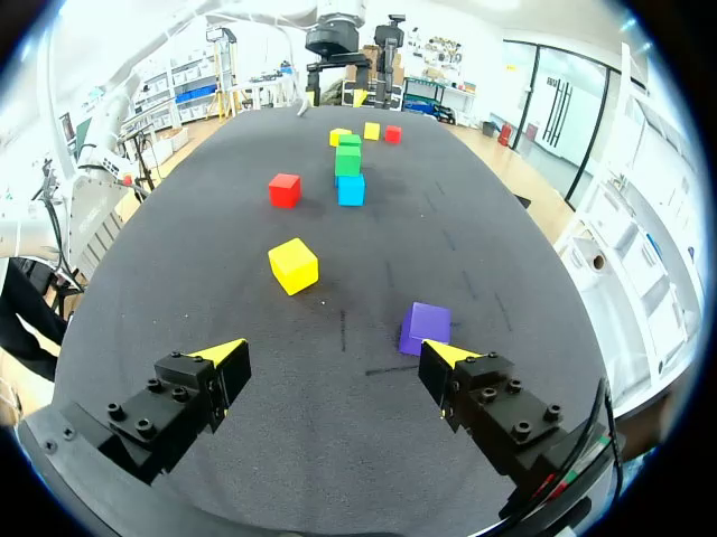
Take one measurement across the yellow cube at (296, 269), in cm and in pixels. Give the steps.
Physical size ≈ 4.0 cm
Edges: (283, 244), (306, 286)
Apparent size = √((306 - 283)² + (286 - 244)²) = 48 px
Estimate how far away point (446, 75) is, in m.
2.646
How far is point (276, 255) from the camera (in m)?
0.186
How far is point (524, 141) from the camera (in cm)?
262.5
